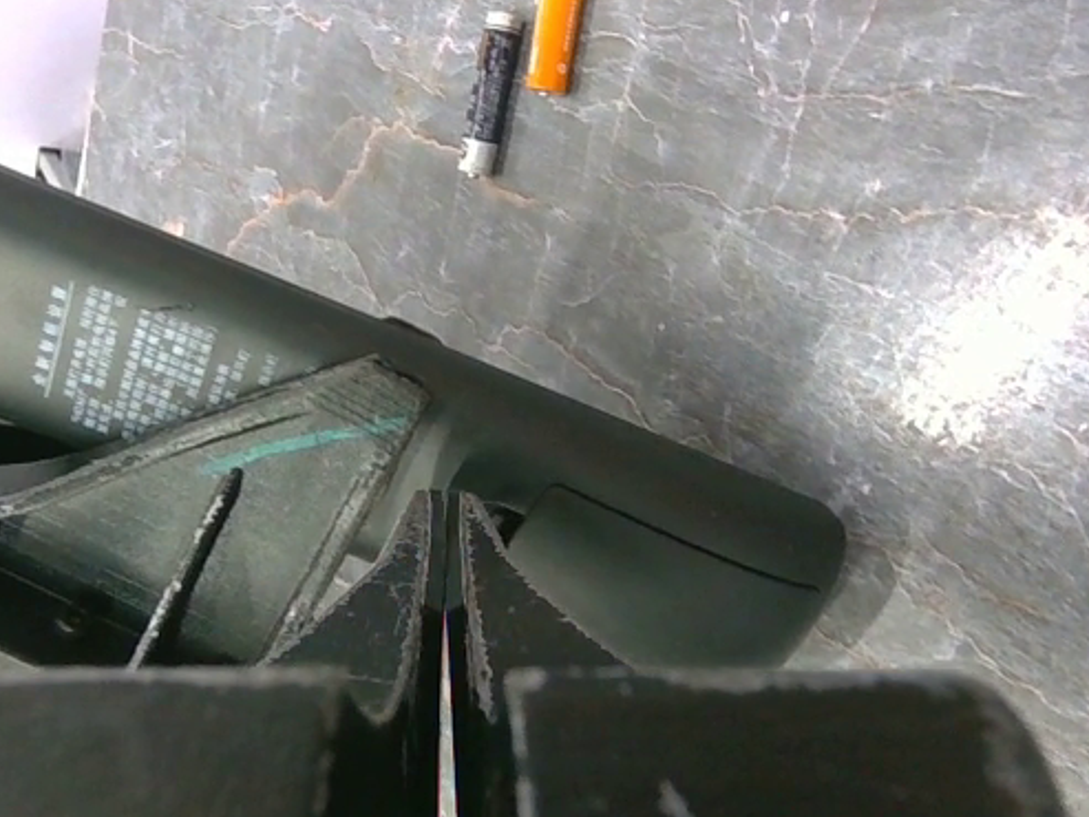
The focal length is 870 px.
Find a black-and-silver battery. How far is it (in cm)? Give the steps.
Position in the image: (500, 40)
Endpoints: (477, 174), (507, 11)
Size in pixels = sqrt((507 - 477)^2 + (174 - 11)^2) = 166 px
Actual size ≈ 4.2 cm
Depth = focal length * actual size / size in pixels = 870 * 4.2 / 166 = 22.0 cm
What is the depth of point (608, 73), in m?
0.209
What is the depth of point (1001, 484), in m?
0.148
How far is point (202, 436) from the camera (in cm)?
14.9
